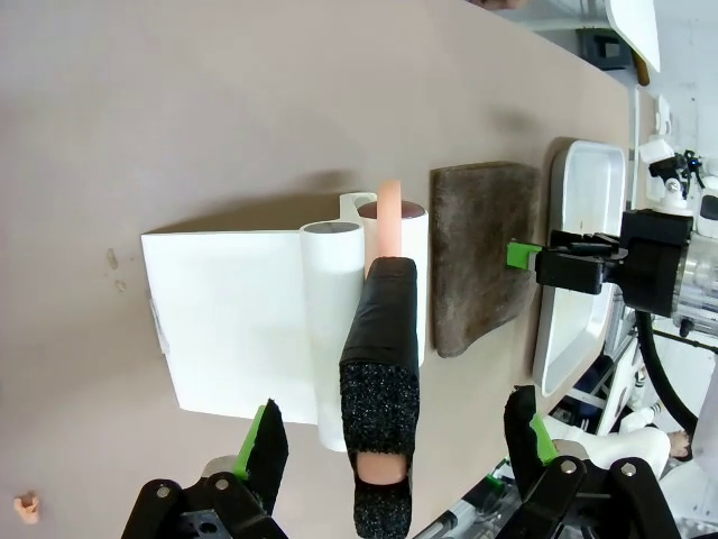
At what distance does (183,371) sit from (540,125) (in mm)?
424

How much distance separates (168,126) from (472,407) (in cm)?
41.5

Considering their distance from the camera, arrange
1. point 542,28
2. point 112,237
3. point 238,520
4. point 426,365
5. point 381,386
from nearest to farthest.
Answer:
point 238,520
point 381,386
point 112,237
point 426,365
point 542,28

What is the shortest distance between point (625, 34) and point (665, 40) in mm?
2759

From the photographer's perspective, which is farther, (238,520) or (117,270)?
(117,270)

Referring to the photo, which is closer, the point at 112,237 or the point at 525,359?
the point at 112,237

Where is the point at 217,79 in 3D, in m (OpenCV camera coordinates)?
(-0.075, -0.103, 0.187)

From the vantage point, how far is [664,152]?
0.858ft

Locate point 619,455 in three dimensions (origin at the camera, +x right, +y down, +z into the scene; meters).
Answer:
(0.551, 0.383, 0.682)

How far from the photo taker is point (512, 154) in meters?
0.379

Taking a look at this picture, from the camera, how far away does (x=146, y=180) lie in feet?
0.584

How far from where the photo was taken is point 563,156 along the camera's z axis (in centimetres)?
42.6

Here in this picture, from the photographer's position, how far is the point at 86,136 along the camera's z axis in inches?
6.01

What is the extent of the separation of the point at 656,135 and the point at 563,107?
1.690 meters

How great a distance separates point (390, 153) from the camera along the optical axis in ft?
0.909

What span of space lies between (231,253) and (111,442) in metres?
0.137

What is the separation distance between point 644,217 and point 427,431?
0.958ft

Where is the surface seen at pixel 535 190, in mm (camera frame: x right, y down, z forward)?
(188, -91, 404)

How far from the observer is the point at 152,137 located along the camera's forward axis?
0.174 metres

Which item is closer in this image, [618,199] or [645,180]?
[618,199]

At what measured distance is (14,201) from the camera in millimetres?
135

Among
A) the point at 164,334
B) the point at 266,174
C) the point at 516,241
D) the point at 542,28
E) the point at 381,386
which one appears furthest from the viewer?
the point at 542,28

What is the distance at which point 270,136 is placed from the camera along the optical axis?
8.53 inches
